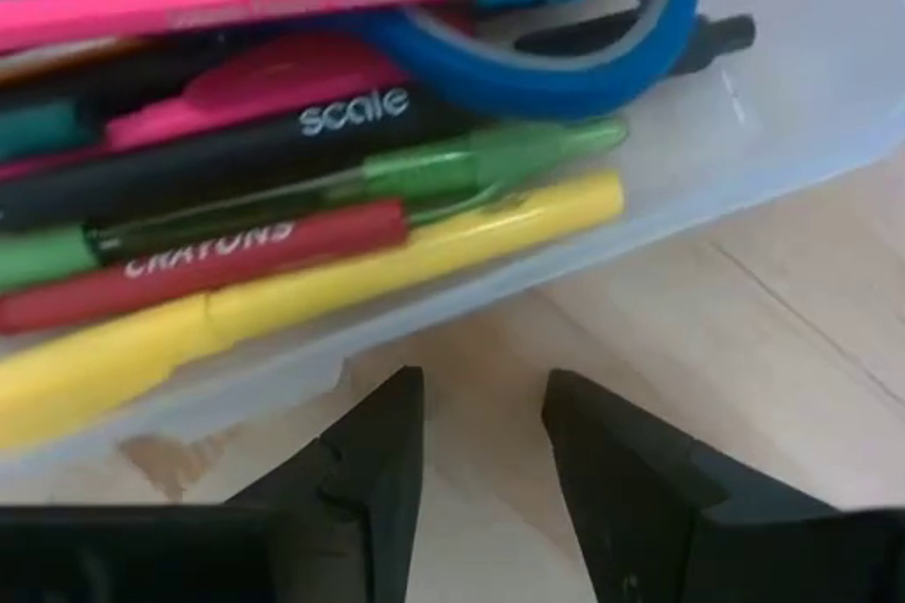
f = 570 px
### Depth estimate for the red crayon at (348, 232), please. (Unit: centimetres) Roughly is fine. Answer in a sentence.
The camera is separated from the red crayon by 9 centimetres.

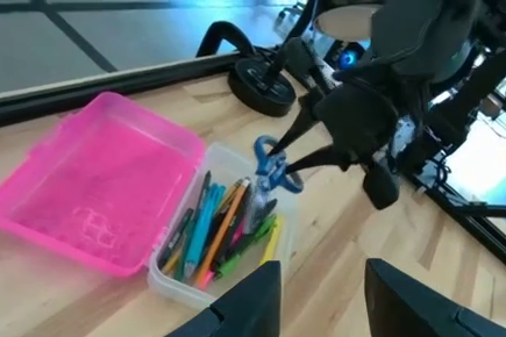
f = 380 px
### Depth estimate for the blue-handled scissors, please. (Unit: centimetres) Roughly is fine. Answer in a sentence.
The camera is separated from the blue-handled scissors by 40 centimetres.

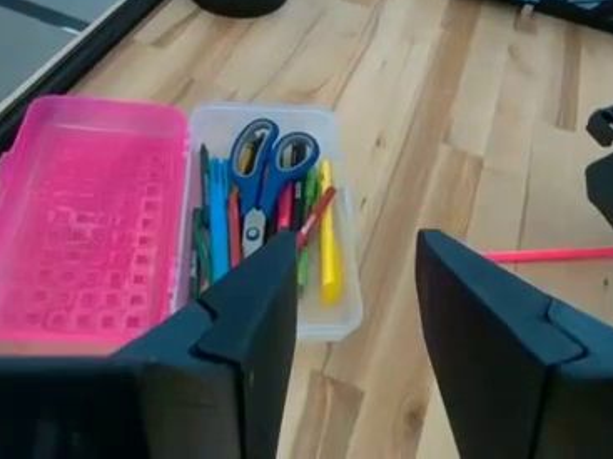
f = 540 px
### Depth estimate for the blue-handled scissors, please. (Unit: centimetres) Roughly is fine. Answer in a sentence.
The camera is separated from the blue-handled scissors by 46 centimetres.

